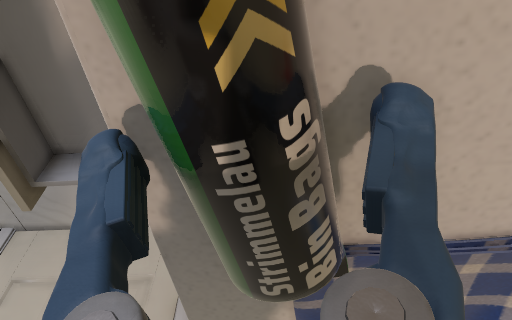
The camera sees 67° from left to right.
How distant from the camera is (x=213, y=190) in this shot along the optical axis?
0.350 ft

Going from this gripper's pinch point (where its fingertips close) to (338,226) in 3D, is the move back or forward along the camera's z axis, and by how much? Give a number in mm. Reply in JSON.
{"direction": "forward", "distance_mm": 22}

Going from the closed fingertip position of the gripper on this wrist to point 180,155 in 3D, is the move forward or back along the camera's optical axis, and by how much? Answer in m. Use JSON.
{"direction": "back", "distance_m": 0.020}

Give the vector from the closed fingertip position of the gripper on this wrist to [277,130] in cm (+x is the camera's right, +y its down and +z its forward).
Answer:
(0.7, 0.1, -2.7)

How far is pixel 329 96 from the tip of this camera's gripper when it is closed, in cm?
4.0

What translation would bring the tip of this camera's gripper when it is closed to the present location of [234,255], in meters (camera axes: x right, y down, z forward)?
(-0.006, 0.040, 0.005)

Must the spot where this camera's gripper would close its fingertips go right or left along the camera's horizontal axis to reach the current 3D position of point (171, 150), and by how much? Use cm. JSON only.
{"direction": "left", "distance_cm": 2.2}

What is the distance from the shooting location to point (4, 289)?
143.5 centimetres

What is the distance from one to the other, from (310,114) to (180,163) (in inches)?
1.50

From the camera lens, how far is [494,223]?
0.188 m

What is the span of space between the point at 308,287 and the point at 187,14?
0.104m

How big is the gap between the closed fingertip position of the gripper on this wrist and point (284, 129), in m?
0.028

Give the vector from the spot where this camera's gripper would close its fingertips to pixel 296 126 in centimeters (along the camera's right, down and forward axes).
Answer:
(1.2, 0.0, -2.4)

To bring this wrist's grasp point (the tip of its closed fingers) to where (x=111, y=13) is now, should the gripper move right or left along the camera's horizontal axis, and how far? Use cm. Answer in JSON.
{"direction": "left", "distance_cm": 2.9}

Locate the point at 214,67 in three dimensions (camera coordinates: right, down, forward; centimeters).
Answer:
(-0.9, -2.0, 8.2)

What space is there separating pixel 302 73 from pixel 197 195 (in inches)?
1.84

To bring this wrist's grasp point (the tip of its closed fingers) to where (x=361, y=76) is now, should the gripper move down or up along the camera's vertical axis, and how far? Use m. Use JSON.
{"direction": "up", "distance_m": 0.022}

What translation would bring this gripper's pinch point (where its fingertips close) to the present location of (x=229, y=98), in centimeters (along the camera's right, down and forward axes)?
(-0.5, -0.6, -3.6)

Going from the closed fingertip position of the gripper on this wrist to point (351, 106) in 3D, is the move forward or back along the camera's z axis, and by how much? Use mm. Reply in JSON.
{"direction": "forward", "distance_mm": 25}

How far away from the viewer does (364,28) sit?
12.8 centimetres
